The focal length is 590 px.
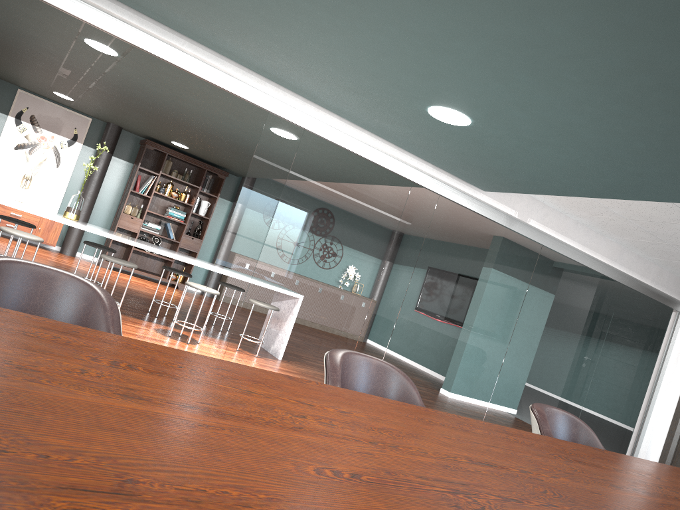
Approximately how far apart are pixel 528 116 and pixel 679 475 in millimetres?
1674

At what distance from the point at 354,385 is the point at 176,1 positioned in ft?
6.96

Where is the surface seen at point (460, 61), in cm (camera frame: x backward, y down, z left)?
(-250, -82, -51)

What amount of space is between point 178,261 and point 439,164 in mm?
6201

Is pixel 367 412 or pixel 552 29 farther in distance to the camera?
pixel 552 29

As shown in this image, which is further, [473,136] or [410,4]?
[473,136]

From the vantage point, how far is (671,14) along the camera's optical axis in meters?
1.70

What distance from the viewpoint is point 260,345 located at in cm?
408

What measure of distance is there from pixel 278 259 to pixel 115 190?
5.86 m

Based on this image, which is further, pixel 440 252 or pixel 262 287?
pixel 440 252

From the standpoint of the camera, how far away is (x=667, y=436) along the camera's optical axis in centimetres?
635

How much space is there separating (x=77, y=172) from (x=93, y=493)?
8988mm

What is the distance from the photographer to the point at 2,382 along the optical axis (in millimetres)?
809

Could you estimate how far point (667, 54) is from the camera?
6.29ft

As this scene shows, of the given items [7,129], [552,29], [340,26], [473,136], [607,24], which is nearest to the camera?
[607,24]

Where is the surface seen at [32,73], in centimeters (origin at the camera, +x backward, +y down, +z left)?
(-666, -205, 347)

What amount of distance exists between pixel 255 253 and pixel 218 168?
552 centimetres

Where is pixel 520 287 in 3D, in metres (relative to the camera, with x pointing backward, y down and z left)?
(-5.23, 0.29, -1.60)

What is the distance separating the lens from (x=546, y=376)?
5551 mm

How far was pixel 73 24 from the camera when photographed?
4.03 m

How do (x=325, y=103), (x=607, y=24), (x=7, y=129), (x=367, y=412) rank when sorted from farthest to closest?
(x=7, y=129) > (x=325, y=103) > (x=607, y=24) > (x=367, y=412)

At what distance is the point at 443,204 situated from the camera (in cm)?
468

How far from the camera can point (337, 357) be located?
78.9 inches
